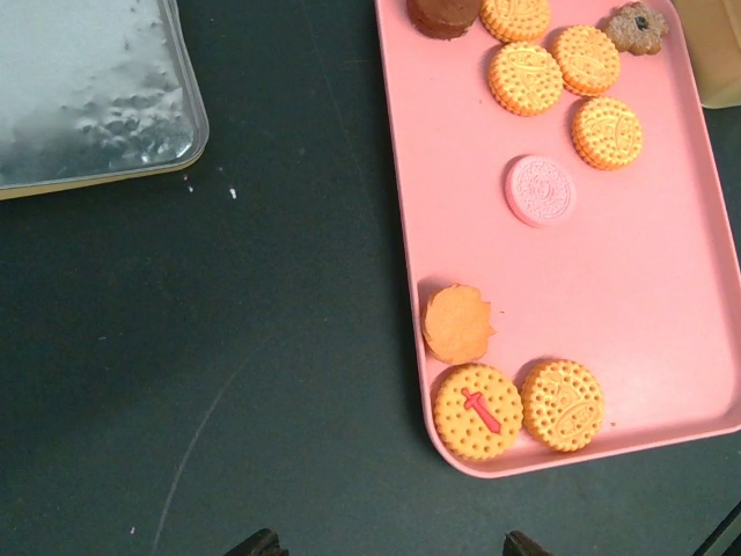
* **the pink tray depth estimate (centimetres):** 30.3
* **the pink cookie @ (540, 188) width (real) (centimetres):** 4.3
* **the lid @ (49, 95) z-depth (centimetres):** 23.9
